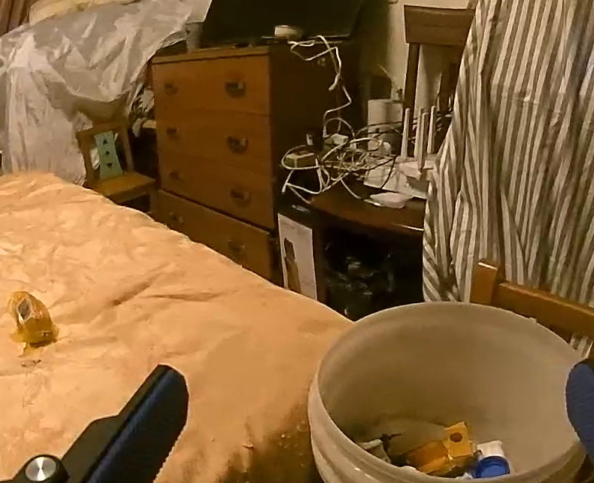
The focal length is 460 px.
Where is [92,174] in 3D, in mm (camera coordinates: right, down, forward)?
(-977, -307, 2017)

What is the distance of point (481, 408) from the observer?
470 mm

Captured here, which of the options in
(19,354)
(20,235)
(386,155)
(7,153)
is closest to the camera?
(19,354)

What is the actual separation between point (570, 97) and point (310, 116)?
2.805ft

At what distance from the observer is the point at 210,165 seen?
166.6 centimetres

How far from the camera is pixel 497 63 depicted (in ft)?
2.482

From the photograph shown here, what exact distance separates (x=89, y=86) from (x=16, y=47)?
488 millimetres

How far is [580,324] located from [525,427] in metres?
0.166

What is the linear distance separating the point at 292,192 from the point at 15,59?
5.011ft

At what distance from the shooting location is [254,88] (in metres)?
1.369

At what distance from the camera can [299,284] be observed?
4.931 ft

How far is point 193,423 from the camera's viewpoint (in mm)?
372

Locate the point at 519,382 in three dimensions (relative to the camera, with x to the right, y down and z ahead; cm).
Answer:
(23.6, 15.5, 43.8)

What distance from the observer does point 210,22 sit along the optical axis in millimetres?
1852

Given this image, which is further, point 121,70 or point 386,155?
point 121,70

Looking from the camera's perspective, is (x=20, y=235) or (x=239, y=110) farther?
(x=239, y=110)

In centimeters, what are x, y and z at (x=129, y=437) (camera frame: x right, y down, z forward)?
(-3.8, 4.2, 9.0)

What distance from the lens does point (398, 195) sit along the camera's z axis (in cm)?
117.1

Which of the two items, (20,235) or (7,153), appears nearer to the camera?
(20,235)

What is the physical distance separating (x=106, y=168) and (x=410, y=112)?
4.742 feet

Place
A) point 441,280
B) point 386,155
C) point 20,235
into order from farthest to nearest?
point 386,155 > point 441,280 > point 20,235

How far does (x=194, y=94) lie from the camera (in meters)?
1.618

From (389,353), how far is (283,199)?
1034 millimetres
